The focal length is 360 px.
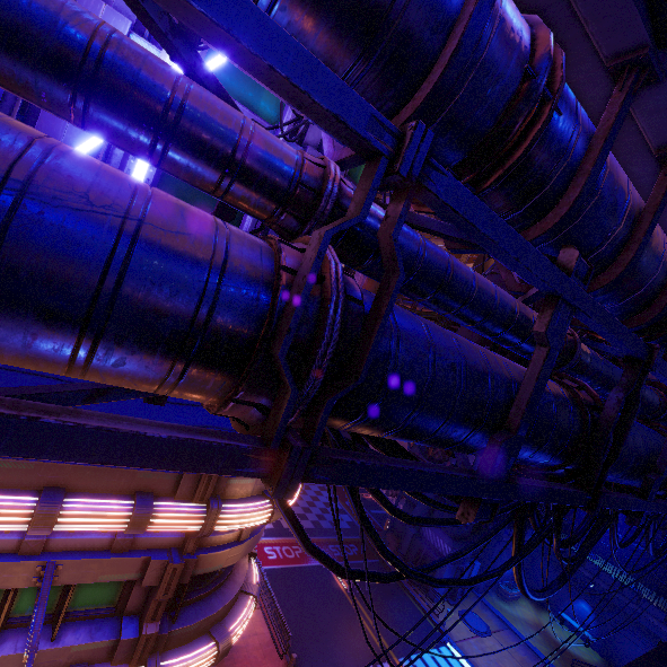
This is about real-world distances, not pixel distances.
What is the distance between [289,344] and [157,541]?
10.5m

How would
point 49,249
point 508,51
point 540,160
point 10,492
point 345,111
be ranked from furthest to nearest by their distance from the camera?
point 10,492 → point 540,160 → point 508,51 → point 345,111 → point 49,249

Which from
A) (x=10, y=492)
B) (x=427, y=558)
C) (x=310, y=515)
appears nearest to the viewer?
(x=10, y=492)

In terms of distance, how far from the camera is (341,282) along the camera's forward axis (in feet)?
8.48

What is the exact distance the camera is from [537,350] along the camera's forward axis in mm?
3690

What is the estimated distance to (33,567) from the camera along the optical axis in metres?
8.26

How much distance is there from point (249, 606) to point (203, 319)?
48.3 ft

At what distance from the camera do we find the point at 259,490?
11137 millimetres

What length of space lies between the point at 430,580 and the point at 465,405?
3.21 metres

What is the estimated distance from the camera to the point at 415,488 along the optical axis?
3.05 meters

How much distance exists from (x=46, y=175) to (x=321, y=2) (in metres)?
1.94

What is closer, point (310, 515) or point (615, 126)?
point (615, 126)

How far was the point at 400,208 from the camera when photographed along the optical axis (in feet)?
7.95

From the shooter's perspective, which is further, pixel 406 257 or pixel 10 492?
pixel 10 492

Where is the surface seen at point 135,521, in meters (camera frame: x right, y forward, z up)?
(-4.63, 8.53, -4.43)

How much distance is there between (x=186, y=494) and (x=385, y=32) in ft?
34.0

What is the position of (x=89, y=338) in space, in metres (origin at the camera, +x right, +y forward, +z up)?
(-1.31, 1.97, -0.02)

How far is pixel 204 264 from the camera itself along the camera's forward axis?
7.19ft

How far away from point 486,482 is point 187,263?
3.37 metres

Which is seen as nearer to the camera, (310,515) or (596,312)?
(596,312)

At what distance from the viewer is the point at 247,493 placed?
10.8 meters

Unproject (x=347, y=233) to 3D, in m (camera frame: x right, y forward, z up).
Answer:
(0.13, 3.40, 0.94)

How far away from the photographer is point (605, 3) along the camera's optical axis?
3.06 meters
